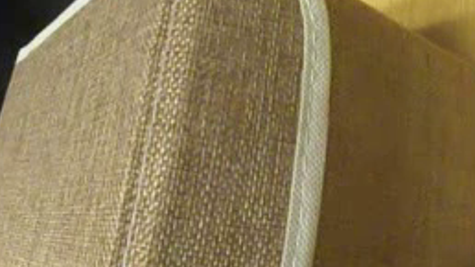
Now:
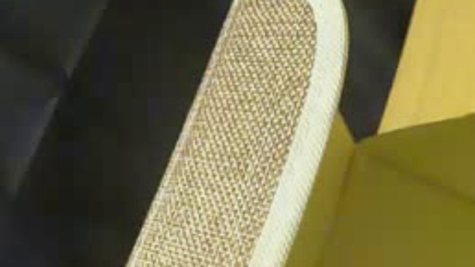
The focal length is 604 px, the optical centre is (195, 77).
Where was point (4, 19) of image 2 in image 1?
out of view
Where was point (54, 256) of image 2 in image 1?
out of view
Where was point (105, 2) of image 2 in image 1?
out of view
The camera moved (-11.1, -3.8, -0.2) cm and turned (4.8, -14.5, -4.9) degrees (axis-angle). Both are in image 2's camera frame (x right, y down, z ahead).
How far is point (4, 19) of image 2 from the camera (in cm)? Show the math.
In image 1: out of view, so can't triangulate
Depth by eye ≈ 98.7 cm
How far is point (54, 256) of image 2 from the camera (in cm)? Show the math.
In image 1: out of view, so can't triangulate
Depth by eye ≈ 97.1 cm
